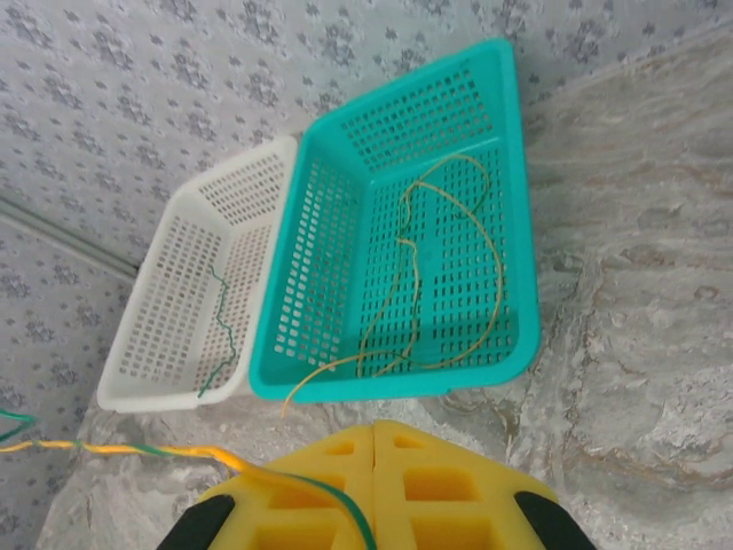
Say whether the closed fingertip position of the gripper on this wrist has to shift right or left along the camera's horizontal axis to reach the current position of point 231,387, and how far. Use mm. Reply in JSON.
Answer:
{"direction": "left", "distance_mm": 128}

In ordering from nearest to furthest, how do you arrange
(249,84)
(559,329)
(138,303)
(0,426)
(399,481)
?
(399,481)
(559,329)
(249,84)
(138,303)
(0,426)

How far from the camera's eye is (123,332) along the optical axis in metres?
0.582

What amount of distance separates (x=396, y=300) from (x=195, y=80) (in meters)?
0.364

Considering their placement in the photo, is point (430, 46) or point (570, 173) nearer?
point (570, 173)

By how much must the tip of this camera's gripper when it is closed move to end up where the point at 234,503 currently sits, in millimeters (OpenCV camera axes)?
(-20, -3, -31)

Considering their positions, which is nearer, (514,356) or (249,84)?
(514,356)

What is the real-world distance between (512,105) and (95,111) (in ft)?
1.768

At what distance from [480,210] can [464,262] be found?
6.5 centimetres

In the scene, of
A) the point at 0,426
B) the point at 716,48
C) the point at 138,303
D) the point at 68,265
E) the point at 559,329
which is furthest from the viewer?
the point at 68,265

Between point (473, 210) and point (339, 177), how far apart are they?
181mm

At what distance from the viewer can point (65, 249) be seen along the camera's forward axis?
2.764 feet

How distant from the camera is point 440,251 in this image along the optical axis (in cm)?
48.4

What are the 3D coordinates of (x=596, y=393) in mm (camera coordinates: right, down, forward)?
(176, 91, 342)

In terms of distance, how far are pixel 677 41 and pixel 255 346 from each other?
51.6 centimetres

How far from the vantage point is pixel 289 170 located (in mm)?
541

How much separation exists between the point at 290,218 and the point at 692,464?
40.6 cm

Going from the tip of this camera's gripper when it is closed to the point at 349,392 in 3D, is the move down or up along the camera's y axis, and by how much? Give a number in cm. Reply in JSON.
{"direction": "down", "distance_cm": 5.4}

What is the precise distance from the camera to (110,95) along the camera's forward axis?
22.47 inches

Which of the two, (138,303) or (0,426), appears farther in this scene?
(0,426)

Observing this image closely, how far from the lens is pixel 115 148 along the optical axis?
652 millimetres

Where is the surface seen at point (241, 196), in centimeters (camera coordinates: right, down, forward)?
(-19.2, -11.9, 67.4)

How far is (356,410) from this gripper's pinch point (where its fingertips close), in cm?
37.7

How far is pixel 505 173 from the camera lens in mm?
484

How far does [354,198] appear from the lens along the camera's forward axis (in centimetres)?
57.6

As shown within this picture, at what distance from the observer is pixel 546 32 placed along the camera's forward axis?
46.4 cm

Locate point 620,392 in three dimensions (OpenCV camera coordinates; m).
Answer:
(0.190, 0.088, 0.334)
